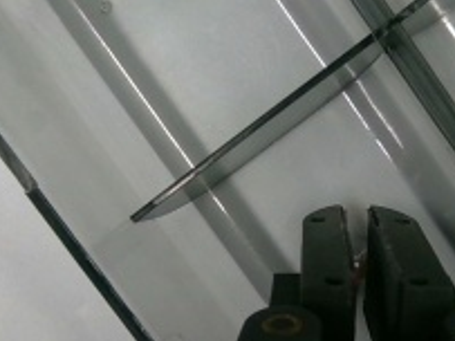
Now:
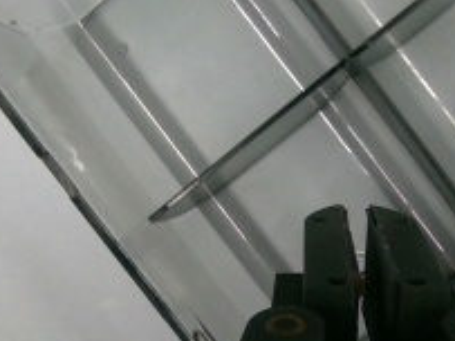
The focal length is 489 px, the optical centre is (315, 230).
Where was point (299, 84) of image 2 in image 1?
[320, 58]
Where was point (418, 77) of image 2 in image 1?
out of view
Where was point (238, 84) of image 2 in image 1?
[245, 55]
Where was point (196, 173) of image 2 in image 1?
[191, 163]
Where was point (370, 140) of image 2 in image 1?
[402, 128]
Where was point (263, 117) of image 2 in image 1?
[274, 97]
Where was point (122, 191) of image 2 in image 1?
[102, 180]
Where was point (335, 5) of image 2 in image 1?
out of view
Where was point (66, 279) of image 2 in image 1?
[35, 280]
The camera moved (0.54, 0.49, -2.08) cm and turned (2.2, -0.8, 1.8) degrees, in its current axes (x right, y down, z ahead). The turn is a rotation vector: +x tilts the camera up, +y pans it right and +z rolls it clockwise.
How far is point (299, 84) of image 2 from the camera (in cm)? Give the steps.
Match in image 1: (320, 58)
Lens distortion: small
Corrected for the turn = (320, 58) rotated by (-2.2, 0.8, -1.8) degrees = (322, 79)
Shift in x = 322 − 299 = 23 px
Pixels from centre = 322 − 315 = 7 px
Depth = (focal length × move right − pixels from centre × move ahead) / shift = (489 × 0.54 − 7 × (-2.08)) / 23 = (264.06 − (-14.56)) / 23 = 278.62 / 23 = 12.1 cm
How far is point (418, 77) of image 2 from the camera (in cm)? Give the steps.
Match in image 1: out of view, so can't triangulate
Depth ≈ 12.5 cm
